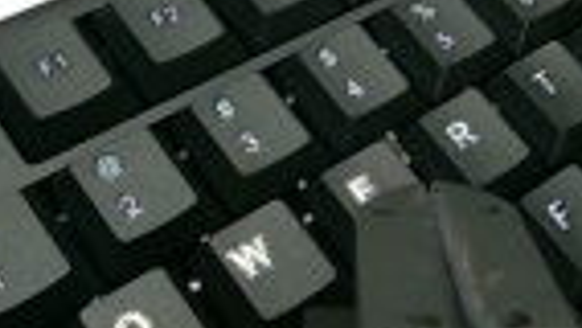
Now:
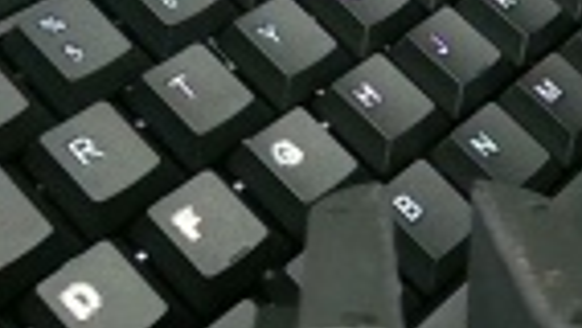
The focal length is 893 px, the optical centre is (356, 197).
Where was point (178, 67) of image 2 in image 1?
[538, 63]
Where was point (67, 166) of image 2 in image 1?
[441, 143]
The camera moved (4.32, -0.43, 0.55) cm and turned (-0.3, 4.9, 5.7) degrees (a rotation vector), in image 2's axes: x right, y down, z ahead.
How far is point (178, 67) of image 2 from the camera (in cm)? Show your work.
In image 1: (538, 63)
Lens distortion: small
Corrected for the turn = (538, 63) rotated by (0.3, -4.9, -5.7) degrees = (446, 47)
Shift in x = 446 − 178 = 268 px
Pixels from centre = 446 − 356 = 90 px
Depth = (focal length × move right − pixels from centre × move ahead) ÷ shift = (893 × 4.32 − 90 × 0.55) ÷ 268 = (3857.76 − 49.5) ÷ 268 = 3808.26 ÷ 268 = 14.2 cm
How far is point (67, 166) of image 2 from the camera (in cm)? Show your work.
In image 1: (441, 143)
Lens distortion: small
Corrected for the turn = (441, 143) rotated by (0.3, -4.9, -5.7) degrees = (359, 134)
Shift in x = 359 − 67 = 292 px
Pixels from centre = 359 − 356 = 3 px
Depth = (focal length × move right − pixels from centre × move ahead) ÷ shift = (893 × 4.32 − 3 × 0.55) ÷ 292 = (3857.76 − 1.65) ÷ 292 = 3856.11 ÷ 292 = 13.2 cm
